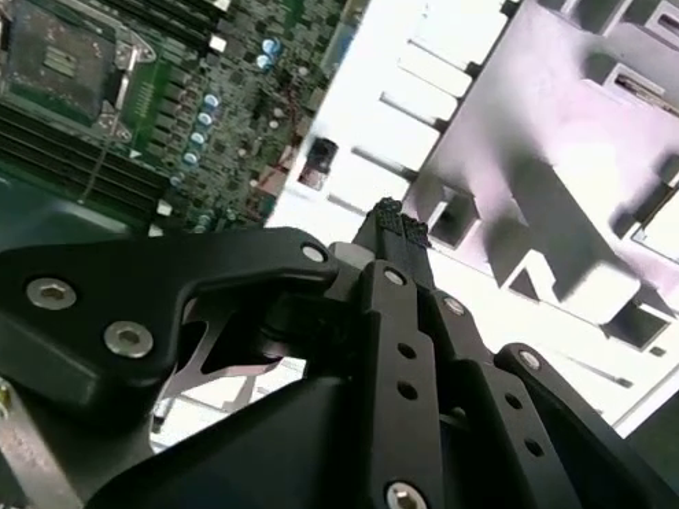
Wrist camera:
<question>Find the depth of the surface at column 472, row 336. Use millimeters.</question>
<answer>117</answer>
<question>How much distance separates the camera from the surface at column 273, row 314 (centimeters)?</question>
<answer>10.7</answer>
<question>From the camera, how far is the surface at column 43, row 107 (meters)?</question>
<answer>0.348</answer>
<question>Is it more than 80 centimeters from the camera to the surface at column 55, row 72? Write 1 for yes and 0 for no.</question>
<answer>0</answer>
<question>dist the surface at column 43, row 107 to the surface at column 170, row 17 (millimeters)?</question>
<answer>105</answer>
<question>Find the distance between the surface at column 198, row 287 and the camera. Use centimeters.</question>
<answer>8.9</answer>
